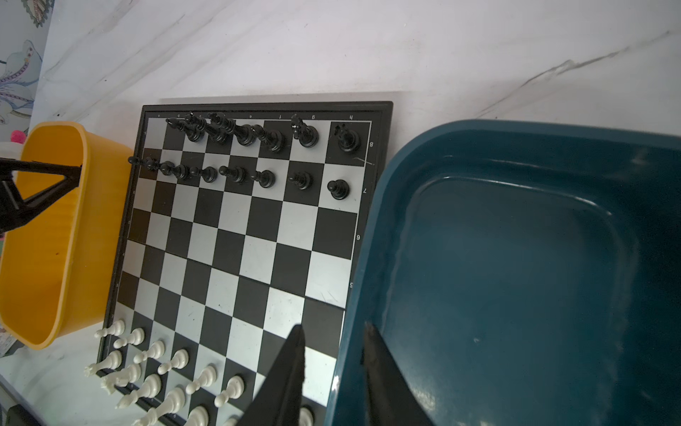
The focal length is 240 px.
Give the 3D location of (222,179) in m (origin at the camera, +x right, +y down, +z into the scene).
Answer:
(-0.113, -0.022, 0.246)

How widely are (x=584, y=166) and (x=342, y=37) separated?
21.3cm

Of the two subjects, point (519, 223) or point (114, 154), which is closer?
point (519, 223)

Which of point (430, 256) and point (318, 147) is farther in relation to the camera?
point (318, 147)

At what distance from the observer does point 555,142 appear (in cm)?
11.9

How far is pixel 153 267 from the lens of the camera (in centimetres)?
27.1

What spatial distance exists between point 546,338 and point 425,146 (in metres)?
0.14

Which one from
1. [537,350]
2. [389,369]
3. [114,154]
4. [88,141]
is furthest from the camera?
[114,154]

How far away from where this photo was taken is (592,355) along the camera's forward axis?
0.15 meters

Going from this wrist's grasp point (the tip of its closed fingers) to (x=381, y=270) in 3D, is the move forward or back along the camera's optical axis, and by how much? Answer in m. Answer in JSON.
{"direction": "forward", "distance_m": 0.083}

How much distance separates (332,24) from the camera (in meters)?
0.24

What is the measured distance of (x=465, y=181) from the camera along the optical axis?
0.588 feet

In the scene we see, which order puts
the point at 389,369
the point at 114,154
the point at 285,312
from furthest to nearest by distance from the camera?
1. the point at 114,154
2. the point at 285,312
3. the point at 389,369

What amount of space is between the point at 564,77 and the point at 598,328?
0.513 ft

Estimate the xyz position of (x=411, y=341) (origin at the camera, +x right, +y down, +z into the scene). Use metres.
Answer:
(0.062, 0.101, 0.184)

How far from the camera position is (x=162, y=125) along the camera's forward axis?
0.29m

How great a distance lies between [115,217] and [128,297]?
0.09m

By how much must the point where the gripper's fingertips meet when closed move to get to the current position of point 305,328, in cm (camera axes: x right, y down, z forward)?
(-2.1, 4.8, 10.4)

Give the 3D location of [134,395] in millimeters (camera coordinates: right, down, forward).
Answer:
(-193, 179, 235)

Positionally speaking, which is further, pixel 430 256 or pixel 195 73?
pixel 195 73

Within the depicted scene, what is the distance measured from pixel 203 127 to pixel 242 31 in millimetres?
137

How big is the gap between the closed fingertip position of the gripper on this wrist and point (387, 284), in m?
0.11

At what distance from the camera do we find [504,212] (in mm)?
169

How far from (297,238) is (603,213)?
0.21 meters

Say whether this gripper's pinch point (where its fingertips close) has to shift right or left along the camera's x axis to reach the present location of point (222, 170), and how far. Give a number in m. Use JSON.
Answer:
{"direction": "left", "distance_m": 0.098}

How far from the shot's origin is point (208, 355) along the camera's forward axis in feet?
0.76

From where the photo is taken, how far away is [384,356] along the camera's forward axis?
74mm
